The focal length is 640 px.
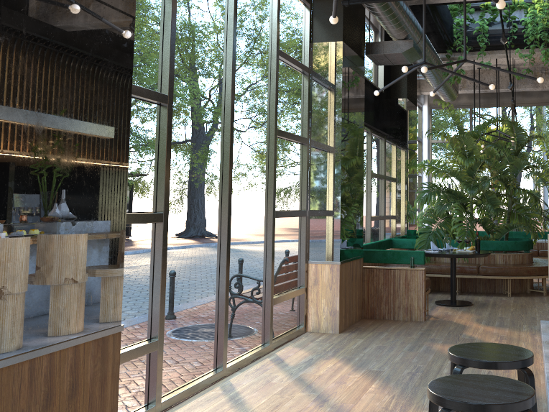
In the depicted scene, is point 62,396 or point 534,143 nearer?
point 62,396

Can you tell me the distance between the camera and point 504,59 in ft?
41.0

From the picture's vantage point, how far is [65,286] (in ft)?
10.2

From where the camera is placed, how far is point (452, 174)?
35.7ft

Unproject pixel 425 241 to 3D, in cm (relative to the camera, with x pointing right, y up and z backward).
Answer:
(248, -60, -1043)

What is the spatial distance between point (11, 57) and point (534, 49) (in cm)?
926

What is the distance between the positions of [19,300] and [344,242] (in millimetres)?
4812

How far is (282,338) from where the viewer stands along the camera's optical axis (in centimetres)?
663

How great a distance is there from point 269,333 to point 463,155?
576 centimetres

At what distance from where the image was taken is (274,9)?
6337 mm

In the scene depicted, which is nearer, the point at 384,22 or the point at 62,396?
the point at 62,396

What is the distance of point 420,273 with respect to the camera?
7786 millimetres

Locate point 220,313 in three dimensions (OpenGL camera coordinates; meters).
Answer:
(-0.42, -0.87, -5.45)

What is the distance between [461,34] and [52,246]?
825 cm

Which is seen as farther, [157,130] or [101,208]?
[157,130]

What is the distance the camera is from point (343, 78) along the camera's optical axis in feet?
23.5

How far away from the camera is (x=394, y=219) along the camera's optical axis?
1091cm

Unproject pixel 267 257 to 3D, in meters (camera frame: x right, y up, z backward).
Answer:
(-0.06, -0.49, -6.34)

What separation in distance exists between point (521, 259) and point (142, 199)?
761 cm

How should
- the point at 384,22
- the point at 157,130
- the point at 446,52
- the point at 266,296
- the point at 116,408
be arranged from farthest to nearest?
the point at 446,52
the point at 384,22
the point at 266,296
the point at 157,130
the point at 116,408

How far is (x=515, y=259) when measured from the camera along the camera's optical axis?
10143 mm

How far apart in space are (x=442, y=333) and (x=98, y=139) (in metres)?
4.94

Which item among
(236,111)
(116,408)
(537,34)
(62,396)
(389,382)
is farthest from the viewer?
(537,34)
